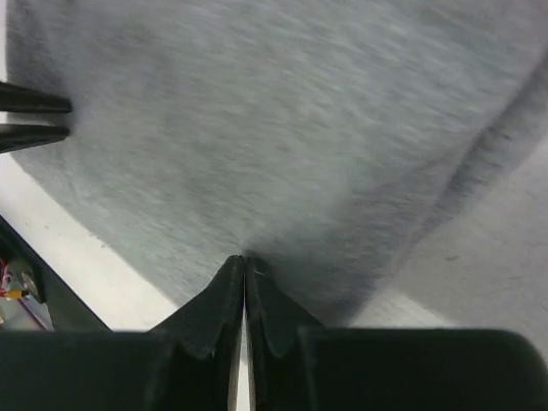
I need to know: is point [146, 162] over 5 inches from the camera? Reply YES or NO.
YES.
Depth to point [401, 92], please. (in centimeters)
10.9 centimeters.
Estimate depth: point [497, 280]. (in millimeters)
120 millimeters.
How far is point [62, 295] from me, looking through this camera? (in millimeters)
410 millimeters.
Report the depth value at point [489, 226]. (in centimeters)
11.5 centimeters.
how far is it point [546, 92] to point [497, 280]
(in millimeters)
55 millimeters.
